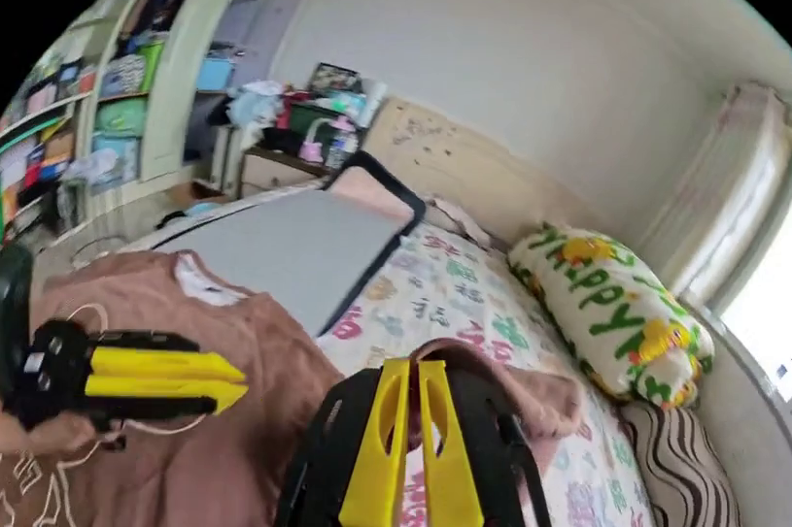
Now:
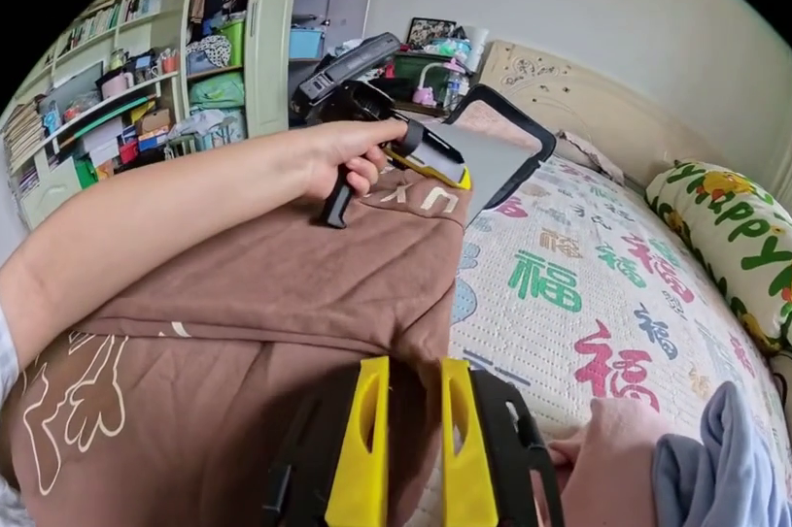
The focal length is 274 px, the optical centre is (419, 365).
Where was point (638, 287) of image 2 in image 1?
hidden
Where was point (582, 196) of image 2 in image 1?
[435, 282]
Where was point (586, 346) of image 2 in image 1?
hidden
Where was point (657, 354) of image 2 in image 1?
hidden
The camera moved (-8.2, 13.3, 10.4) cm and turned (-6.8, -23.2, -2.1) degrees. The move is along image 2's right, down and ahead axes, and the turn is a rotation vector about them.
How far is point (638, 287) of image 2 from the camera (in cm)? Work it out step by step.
Match in image 1: hidden, so can't triangulate
Depth by eye ≈ 33.0 cm
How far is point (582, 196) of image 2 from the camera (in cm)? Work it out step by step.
Match in image 1: (435, 282)
Lens distortion: too large to triangulate
Depth by eye ≈ 60.4 cm
